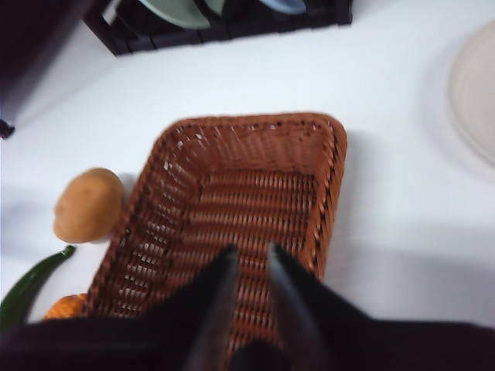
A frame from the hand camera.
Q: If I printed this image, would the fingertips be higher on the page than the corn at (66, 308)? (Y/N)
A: Y.
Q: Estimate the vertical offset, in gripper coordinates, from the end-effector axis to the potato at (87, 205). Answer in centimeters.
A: In the gripper's own frame, the vertical correction needed to align with the potato at (87, 205) is 7.7 cm down.
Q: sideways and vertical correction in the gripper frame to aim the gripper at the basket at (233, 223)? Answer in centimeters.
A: The sideways and vertical offset from the gripper's axis to the basket at (233, 223) is 2.1 cm left and 8.9 cm down.
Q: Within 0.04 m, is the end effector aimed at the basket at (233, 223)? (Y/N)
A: N
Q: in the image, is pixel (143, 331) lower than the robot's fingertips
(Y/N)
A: Y.
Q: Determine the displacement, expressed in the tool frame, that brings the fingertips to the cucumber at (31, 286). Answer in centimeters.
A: Move the gripper 25.1 cm left, 17.8 cm down and 22.3 cm forward.
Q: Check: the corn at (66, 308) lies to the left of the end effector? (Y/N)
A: Y
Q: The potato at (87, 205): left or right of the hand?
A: Should be left.
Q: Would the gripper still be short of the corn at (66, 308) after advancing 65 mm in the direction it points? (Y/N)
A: Y
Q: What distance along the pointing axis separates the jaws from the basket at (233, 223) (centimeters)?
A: It's 20.2 cm.
